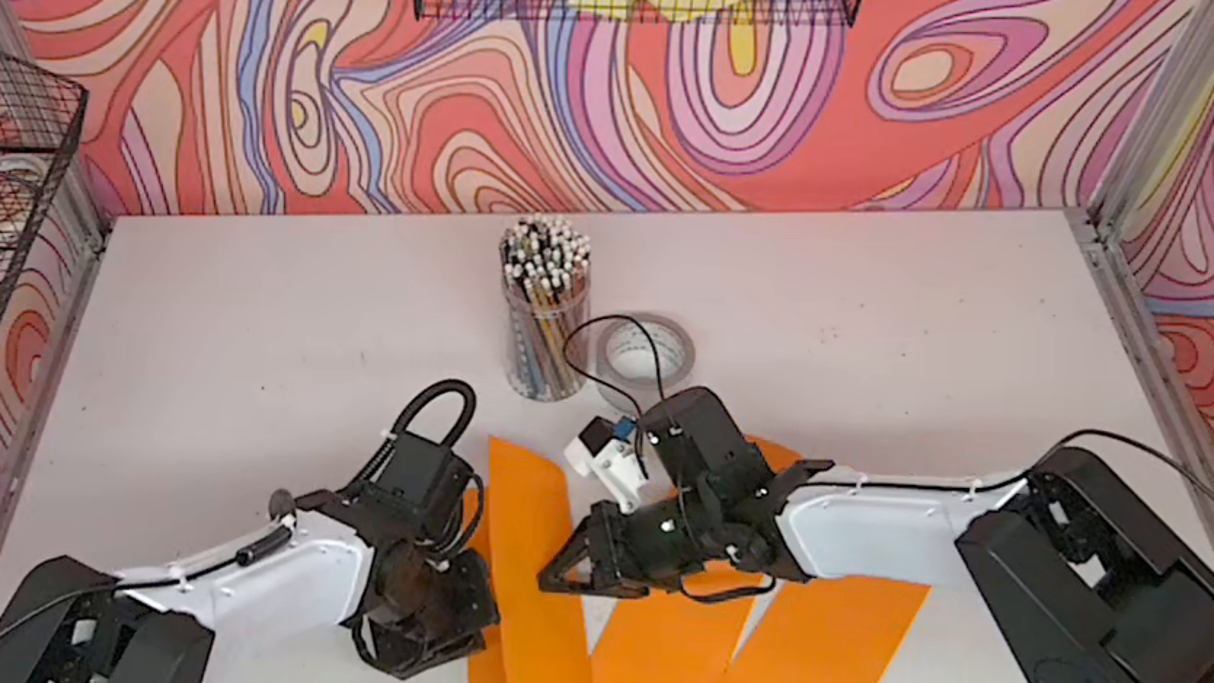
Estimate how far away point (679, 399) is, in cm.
81.7
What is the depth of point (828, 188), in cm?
125.5
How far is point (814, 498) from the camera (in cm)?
69.7
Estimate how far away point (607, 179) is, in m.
1.235
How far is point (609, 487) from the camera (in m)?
0.866
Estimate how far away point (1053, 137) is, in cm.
120.1
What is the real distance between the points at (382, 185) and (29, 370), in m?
0.429
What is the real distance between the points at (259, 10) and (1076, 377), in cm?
90.9
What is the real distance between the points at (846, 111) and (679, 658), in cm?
61.8
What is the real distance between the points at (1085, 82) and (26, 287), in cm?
115.1
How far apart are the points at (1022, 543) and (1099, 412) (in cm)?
62.3
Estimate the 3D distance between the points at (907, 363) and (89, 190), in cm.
92.4
